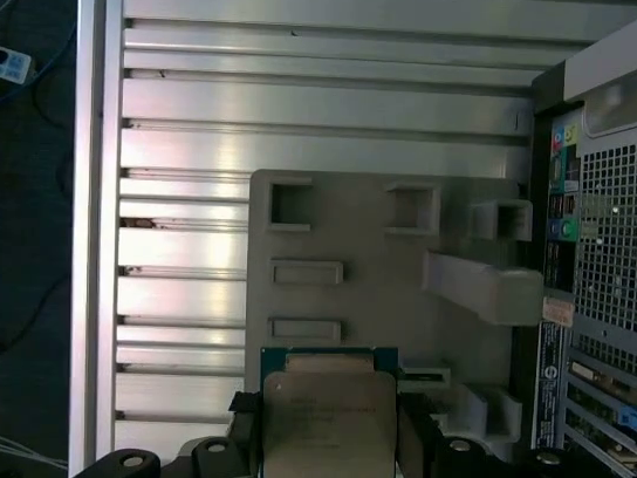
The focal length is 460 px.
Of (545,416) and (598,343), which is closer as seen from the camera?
(598,343)

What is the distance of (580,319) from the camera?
325mm

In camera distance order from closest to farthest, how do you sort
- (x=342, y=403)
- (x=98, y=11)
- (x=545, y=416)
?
(x=342, y=403) → (x=98, y=11) → (x=545, y=416)

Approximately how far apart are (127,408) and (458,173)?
33.2cm

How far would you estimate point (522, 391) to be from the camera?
37.9 centimetres

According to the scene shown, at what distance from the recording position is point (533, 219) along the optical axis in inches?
14.60

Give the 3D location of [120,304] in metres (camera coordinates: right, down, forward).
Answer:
(-0.161, 0.053, 0.369)

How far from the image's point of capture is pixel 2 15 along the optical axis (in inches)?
43.81

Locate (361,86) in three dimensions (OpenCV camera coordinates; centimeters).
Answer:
(3.4, -12.3, 37.3)

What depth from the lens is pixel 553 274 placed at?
0.358 metres

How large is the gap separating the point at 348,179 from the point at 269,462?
0.842ft

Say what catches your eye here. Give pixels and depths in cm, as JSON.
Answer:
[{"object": "grey fixture block", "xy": [372, 251], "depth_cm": 37.2}, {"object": "slatted metal counter", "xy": [280, 100], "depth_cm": 36.8}]

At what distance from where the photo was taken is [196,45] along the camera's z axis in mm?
362

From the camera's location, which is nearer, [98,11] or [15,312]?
[98,11]

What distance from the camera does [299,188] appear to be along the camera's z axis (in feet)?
1.200

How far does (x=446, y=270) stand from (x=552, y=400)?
0.517 feet

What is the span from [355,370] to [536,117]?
0.991 feet

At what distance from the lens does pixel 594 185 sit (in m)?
0.314
